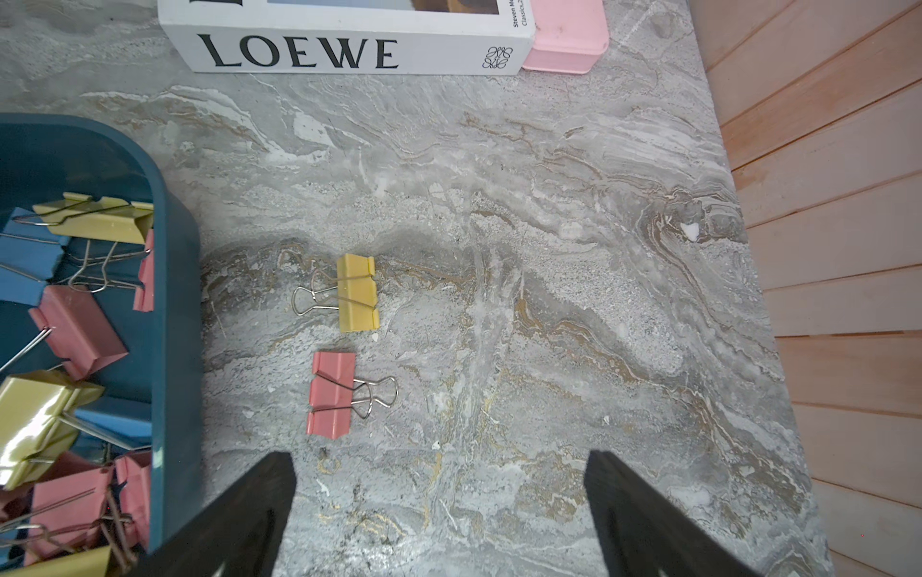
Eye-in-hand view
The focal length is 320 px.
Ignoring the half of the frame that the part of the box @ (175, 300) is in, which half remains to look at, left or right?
Right
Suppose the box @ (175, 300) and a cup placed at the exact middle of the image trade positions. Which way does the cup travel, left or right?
Left
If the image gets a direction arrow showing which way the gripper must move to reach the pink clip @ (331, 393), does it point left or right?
Left
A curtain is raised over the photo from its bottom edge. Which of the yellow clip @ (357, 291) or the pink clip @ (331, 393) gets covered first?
The pink clip
